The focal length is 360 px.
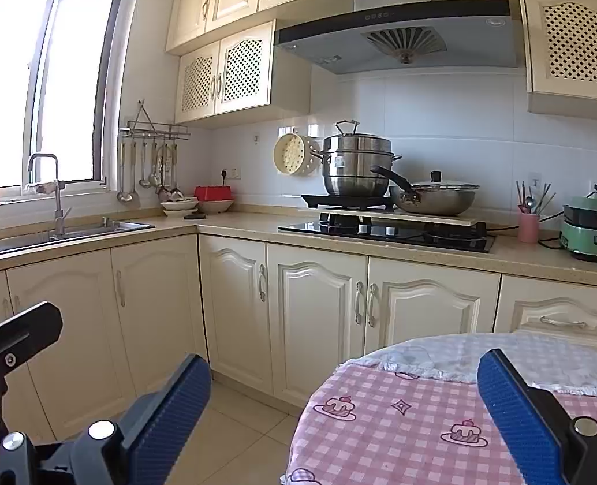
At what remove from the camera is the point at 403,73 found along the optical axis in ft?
4.90

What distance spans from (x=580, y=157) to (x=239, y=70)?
1.64 meters

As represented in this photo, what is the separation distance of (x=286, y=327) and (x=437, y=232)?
669 millimetres

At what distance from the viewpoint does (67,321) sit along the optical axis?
1.07m

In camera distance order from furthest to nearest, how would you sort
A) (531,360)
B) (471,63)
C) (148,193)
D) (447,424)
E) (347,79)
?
(148,193) → (347,79) → (471,63) → (531,360) → (447,424)

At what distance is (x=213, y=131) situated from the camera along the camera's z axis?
2242mm

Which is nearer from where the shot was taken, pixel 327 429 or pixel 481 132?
pixel 327 429

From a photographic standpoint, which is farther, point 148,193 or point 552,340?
point 148,193

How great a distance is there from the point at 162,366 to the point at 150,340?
0.470ft

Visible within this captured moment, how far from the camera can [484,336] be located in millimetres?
584

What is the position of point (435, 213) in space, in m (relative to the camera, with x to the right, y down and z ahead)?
(0.460, -0.100, 1.141)

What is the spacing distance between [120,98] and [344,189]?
133.8 centimetres

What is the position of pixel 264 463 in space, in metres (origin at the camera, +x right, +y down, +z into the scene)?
(-0.150, 0.804, 1.127)

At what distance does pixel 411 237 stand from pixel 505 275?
1.226ft

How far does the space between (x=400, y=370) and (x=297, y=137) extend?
5.101 feet

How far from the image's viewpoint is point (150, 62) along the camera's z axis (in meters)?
1.77

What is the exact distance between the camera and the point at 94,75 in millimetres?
1628

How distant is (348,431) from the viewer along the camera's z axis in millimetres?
362

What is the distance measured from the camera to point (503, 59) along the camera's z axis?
1.14 m

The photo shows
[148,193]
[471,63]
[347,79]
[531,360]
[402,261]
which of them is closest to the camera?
[531,360]

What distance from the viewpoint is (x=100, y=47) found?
1.61 m

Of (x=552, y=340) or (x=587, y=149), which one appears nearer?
(x=552, y=340)

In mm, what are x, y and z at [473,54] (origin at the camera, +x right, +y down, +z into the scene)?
(679, -778, 1176)
